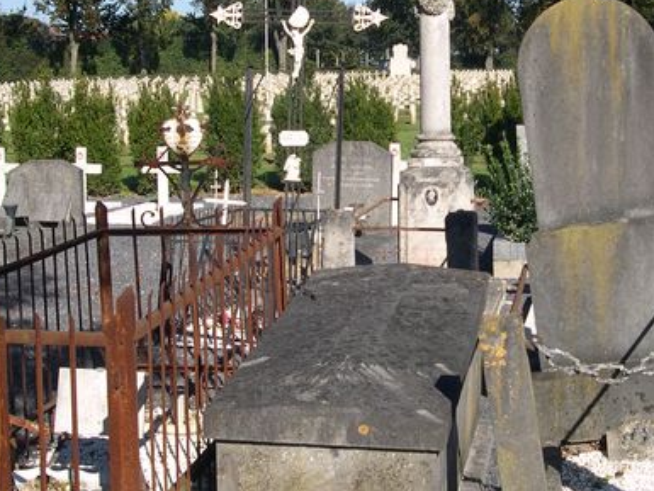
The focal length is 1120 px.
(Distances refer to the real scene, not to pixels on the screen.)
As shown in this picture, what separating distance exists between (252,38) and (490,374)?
5784 centimetres

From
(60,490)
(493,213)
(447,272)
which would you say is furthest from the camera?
(493,213)

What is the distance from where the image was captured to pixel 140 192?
20636mm

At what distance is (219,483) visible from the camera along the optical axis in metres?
4.72

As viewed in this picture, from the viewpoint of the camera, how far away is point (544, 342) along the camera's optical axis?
19.9 ft

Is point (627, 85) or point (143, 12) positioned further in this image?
point (143, 12)

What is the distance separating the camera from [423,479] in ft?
14.9

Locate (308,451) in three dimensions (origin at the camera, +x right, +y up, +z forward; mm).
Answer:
(-75, -838, 4607)

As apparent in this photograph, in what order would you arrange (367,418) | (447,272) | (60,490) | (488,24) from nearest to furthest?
(367,418)
(60,490)
(447,272)
(488,24)

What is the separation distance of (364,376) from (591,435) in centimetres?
169

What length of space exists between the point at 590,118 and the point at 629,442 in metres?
1.73

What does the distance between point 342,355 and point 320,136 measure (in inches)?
608

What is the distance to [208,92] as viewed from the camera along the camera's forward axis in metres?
22.4

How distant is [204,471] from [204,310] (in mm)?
806

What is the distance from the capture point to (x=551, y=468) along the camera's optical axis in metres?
5.53

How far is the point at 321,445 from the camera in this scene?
14.9 feet

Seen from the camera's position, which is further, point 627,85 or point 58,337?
point 627,85

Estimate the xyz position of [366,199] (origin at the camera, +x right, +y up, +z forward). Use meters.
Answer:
(0.56, 0.66, 16.01)

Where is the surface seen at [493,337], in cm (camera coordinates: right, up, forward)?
(64, -35, 430)

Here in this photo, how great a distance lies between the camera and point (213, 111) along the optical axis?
21346 mm

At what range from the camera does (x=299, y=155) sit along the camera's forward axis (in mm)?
19870

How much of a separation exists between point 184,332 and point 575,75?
2523 mm

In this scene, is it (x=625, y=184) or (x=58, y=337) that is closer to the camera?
(x=58, y=337)
